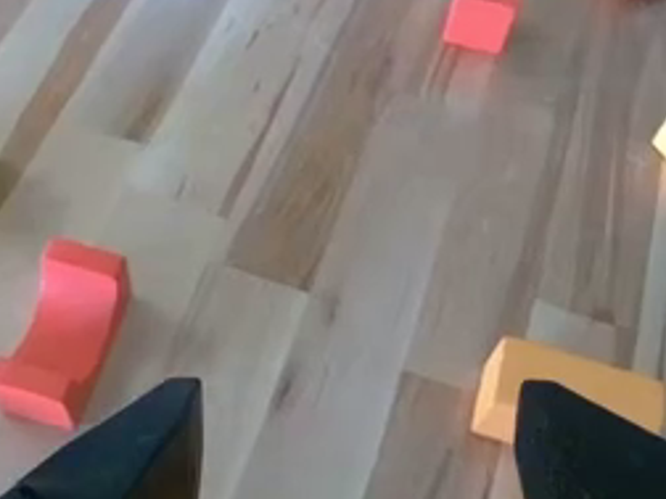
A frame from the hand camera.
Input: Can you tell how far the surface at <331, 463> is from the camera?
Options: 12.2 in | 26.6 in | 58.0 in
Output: 12.2 in
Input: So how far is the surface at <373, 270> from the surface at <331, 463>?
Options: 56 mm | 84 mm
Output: 84 mm
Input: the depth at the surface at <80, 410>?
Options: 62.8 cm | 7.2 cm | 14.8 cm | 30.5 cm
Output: 30.5 cm
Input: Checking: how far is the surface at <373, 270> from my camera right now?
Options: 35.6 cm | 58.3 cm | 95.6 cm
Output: 35.6 cm
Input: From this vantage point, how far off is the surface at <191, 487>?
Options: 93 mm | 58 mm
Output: 93 mm
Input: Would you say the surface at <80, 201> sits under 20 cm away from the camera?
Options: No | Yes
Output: No
